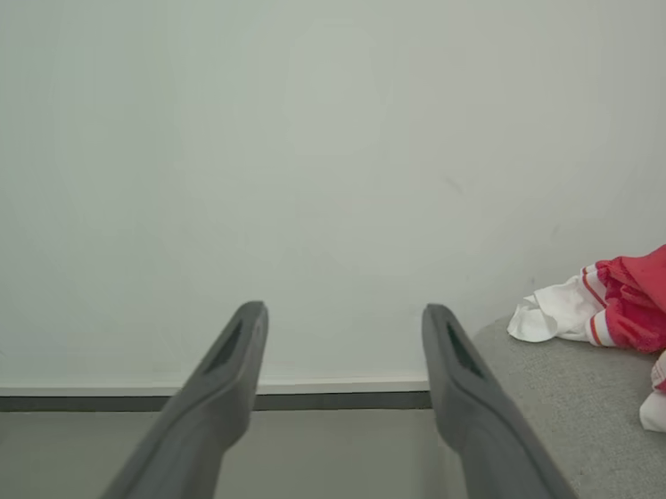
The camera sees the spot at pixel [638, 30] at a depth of 55cm.
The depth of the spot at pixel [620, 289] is 36cm.
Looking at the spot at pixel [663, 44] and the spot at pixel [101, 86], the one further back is the spot at pixel [101, 86].
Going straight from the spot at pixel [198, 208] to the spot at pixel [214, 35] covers 25cm.
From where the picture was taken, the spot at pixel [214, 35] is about 62cm away.
